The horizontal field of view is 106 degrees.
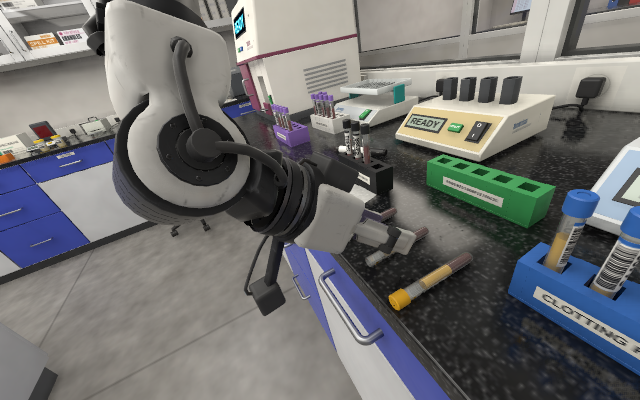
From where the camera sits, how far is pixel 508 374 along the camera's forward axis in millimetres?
183

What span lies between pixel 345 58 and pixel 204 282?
155.2cm

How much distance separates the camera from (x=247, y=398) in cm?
99.2

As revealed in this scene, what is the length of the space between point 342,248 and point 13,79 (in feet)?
11.11

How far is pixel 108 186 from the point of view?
2.06m

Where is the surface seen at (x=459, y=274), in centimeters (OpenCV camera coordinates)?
(15.1, 8.1, 26.3)

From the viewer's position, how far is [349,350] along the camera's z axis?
26.36 inches

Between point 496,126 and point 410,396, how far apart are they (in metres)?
0.46

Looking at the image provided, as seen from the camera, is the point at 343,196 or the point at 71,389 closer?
the point at 343,196

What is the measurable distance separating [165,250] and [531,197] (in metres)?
2.34

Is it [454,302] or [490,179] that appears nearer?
[454,302]

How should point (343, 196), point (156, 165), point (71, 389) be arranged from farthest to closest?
1. point (71, 389)
2. point (343, 196)
3. point (156, 165)

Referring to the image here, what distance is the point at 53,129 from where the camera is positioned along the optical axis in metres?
2.10

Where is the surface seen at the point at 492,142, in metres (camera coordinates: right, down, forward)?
(0.305, -0.102, 0.429)

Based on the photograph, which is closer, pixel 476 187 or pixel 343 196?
pixel 343 196

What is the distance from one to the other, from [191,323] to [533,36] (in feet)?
6.03

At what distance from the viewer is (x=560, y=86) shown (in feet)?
1.89

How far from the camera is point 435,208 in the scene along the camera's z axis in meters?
0.36

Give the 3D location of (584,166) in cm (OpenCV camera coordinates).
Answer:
(41.4, -5.2, 37.9)

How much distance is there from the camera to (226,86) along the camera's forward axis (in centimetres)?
15.0

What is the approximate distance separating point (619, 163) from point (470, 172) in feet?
0.45

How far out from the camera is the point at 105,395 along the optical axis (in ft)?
3.66

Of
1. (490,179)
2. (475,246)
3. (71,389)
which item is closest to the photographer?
(475,246)
